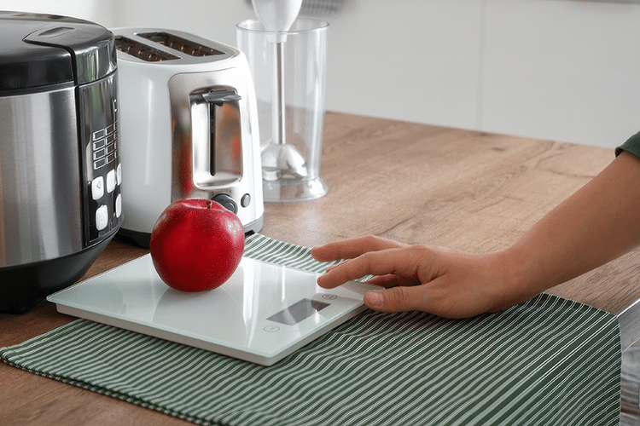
Q: Whats the length of the toaster lever @ (220, 96)
[cm] Answer in JSON.
A: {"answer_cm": 3.9}
Q: Whats the length of the white scale platform @ (218, 313)
[cm] Answer in JSON.
A: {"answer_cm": 25.8}
Q: Whats the length of the appliance control panel @ (101, 158)
[cm] Answer in JSON.
A: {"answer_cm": 13.0}
Q: At what distance from the camera does the red apple @ (196, 244) appear (cm)? Answer in JSON.
A: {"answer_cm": 96.7}
Q: How much jaw opening does the red apple @ (196, 244) require (cm)? Answer in JSON.
A: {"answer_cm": 7.7}
Q: Between the white scale platform @ (218, 313) and the toaster lever @ (220, 96), how far is it (cm)? Answer in JSON.
A: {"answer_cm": 24.7}
Q: Tell me how far into the scene the toaster lever @ (220, 96) sits, measured from the camera. [cm] Answer in JSON.
A: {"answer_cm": 110.6}
